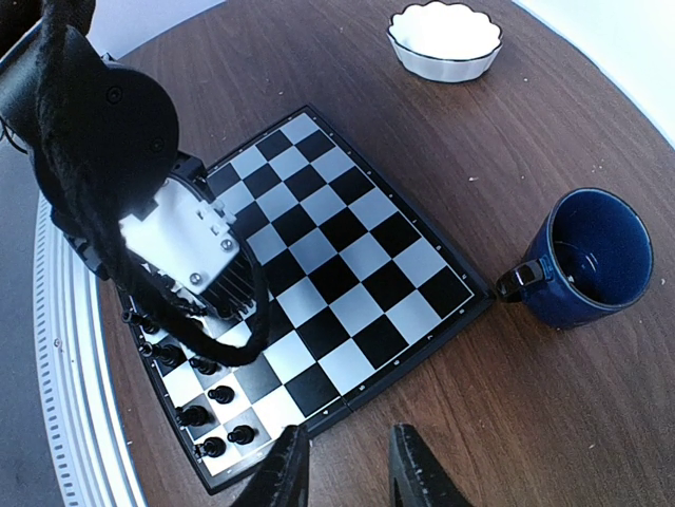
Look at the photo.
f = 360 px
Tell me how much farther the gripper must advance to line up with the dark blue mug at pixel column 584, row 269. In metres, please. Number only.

0.173

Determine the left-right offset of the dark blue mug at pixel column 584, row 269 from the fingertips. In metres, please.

right by 0.208

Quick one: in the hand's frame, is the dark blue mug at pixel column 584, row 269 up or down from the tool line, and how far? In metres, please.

down by 0.034

